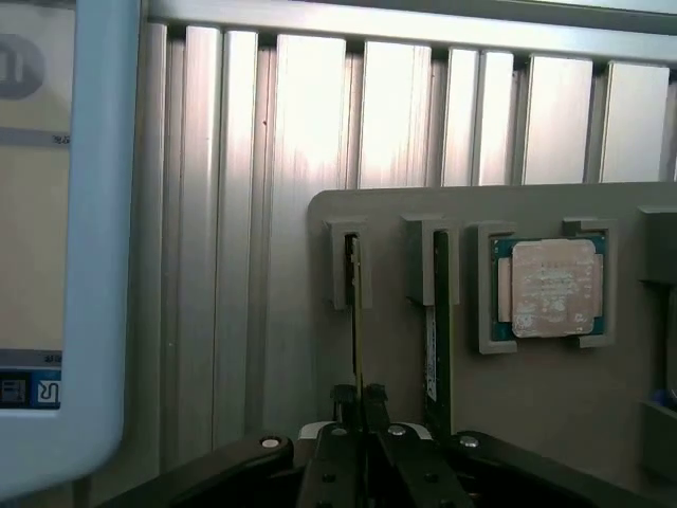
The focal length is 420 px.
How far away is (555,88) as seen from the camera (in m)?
0.198

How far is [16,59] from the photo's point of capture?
151mm

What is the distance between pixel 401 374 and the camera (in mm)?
193

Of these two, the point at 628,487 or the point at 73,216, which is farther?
the point at 628,487

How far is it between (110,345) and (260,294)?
65 millimetres

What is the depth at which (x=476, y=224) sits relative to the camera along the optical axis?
0.185m

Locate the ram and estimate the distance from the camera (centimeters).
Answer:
(357, 307), 16.1 centimeters

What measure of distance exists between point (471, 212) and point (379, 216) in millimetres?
43

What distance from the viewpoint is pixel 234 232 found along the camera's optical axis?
191 mm

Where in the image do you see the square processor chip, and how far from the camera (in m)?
(549, 285), 0.182 m

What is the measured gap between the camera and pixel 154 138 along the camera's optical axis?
0.186m

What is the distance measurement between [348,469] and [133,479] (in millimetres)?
159

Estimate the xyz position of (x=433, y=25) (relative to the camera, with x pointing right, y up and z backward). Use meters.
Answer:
(0.045, 0.108, -0.192)

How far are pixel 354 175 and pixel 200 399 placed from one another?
0.127 m

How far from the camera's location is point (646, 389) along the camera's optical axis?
203 mm

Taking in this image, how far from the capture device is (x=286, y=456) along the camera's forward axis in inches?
3.76

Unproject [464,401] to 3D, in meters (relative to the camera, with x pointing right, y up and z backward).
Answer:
(0.060, -0.067, -0.196)

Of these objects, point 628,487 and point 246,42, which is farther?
point 628,487

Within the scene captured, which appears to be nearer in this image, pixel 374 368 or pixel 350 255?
pixel 350 255
